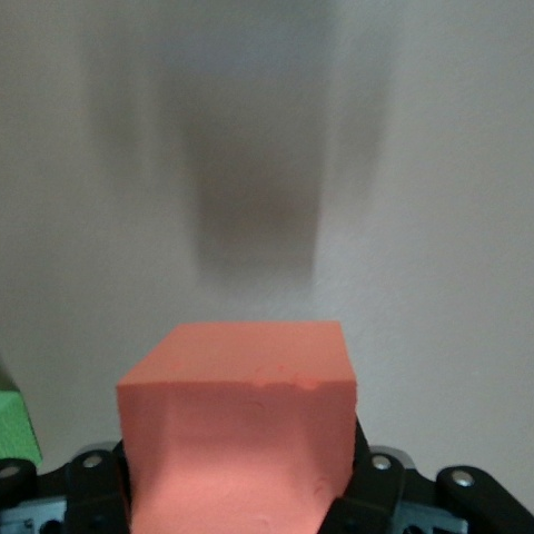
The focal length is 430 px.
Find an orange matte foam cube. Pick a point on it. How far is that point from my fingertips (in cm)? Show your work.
Where the fingertips would meet: pixel (253, 434), depth ≈ 16.4 cm
Orange matte foam cube: pixel (238, 411), depth ≈ 10.6 cm
Forward = object depth - fingertip depth = 10.6 - 16.4 = -5.8 cm
Right of the fingertips ≈ 0.0 cm
Down from the fingertips ≈ -2.8 cm
Distance = √(forward² + right² + down²) = √((-5.8)² + 0.0² + (-2.8)²) = 6.4 cm
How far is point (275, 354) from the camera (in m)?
0.126
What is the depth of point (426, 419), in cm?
27.5
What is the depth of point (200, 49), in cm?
20.9
